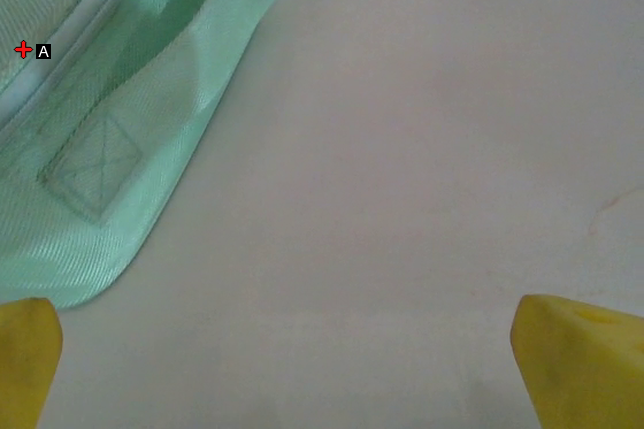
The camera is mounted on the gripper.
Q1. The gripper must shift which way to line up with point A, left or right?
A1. Left

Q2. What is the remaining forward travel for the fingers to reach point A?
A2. 57 millimeters

